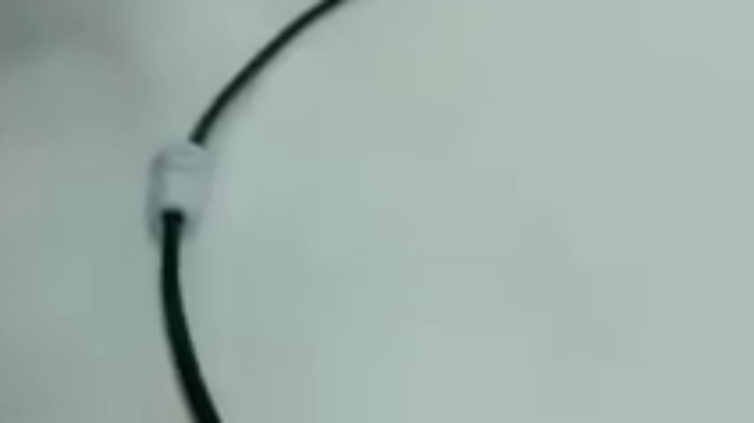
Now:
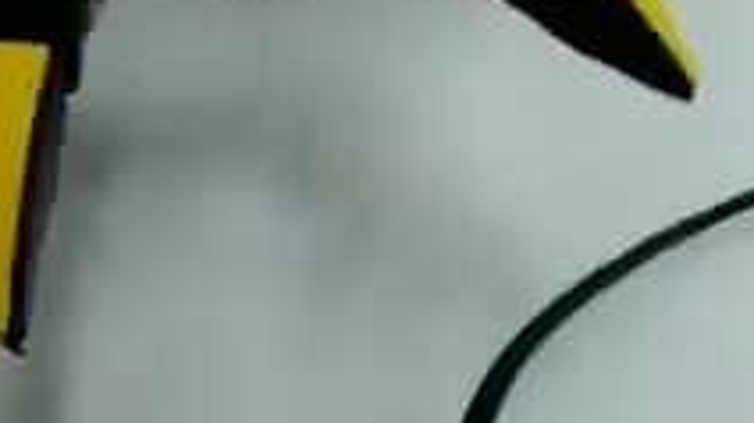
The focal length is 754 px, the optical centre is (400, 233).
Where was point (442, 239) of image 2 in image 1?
[114, 84]
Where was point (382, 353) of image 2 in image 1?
[78, 151]
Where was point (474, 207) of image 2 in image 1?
[135, 62]
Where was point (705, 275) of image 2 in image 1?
[290, 65]
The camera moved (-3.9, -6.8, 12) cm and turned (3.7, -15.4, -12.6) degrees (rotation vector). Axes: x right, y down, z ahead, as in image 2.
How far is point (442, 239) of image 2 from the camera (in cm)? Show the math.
Same point in image 1: (114, 84)
Lens distortion: too large to triangulate
Estimated depth: about 24.2 cm
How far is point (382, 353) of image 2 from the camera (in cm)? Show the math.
Same point in image 1: (78, 151)
Lens distortion: too large to triangulate
Estimated depth: about 20.8 cm
